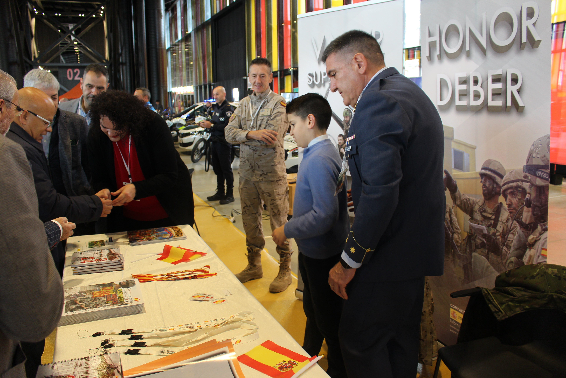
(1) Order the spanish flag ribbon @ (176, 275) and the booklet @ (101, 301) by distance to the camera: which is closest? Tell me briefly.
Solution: Going with the booklet.
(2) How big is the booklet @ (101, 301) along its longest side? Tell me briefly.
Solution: Estimated 1.0 ft.
